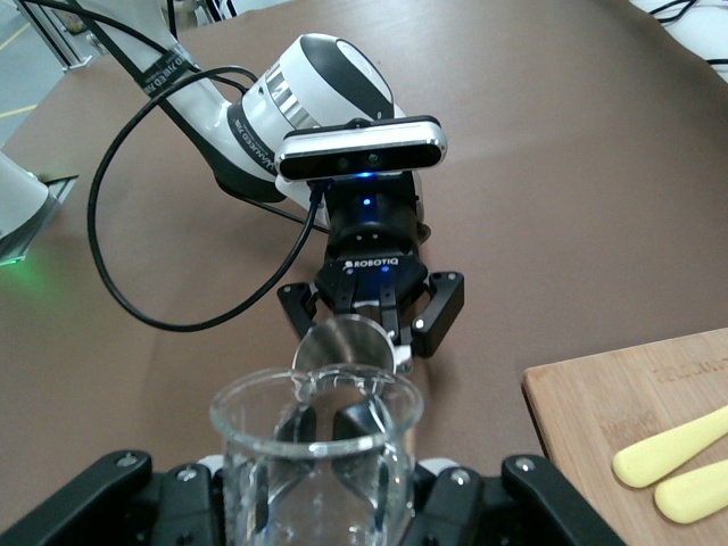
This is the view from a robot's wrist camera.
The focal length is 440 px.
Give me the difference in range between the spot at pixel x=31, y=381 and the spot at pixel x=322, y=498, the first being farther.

359 millimetres

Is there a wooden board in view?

Yes, a wooden board is at the right side.

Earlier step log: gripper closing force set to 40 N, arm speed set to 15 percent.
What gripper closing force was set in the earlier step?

The gripper closing force was set to 40 N.

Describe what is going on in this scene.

A white and black robot arm reaches over a brown surface, with a metal cup at its black gripper. In the foreground, another black gripper holds a clear glass container. A wooden board with two yellow objects resting on it is at the right.

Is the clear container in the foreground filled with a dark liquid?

No, there is no dark liquid filling it.

